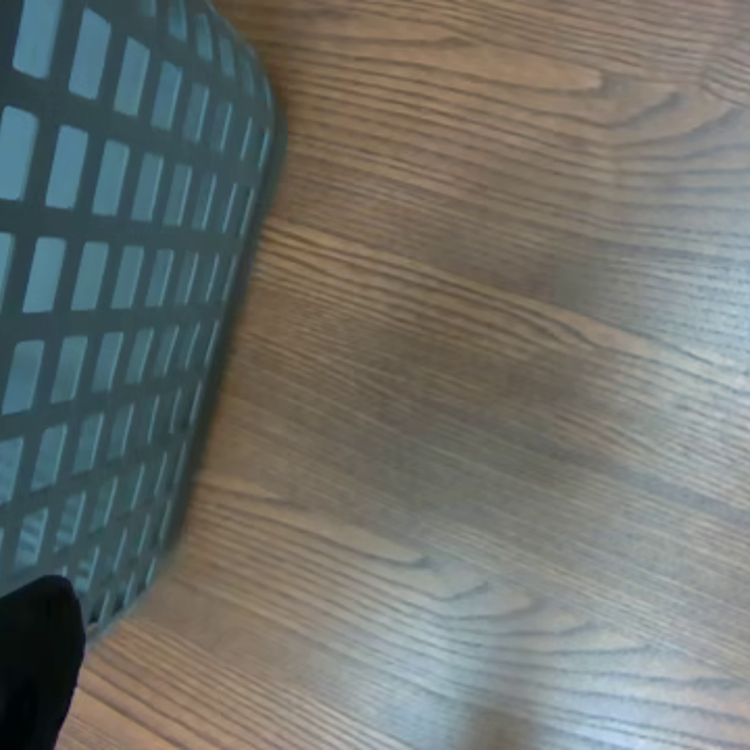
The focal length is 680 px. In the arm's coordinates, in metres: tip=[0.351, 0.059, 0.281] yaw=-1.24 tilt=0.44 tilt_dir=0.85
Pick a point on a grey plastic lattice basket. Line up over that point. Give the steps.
Grey plastic lattice basket: at (19, 146)
Where the gripper would land: (539, 398)
Error right in the image ~ -0.138 m
Error up in the image ~ 0.091 m
Image right, in the arm's axes = (cos(yaw), sin(yaw)) = (cos(-1.24), sin(-1.24)) = (0.325, -0.946)
Image up, in the arm's axes = (-sin(yaw), cos(yaw)) = (0.946, 0.325)
Move = error right * image right + error up * image up = -0.138 * (0.325, -0.946) + 0.091 * (0.946, 0.325) = (0.041, 0.160) m
Target = tip + move = (0.351, 0.059) + (0.041, 0.160) = (0.392, 0.219) m
Distance to move = sqrt(0.041**2 + 0.160**2) = 0.165 m
Lined up already (within 0.02 m)? 0.165 >= 0.02, so no
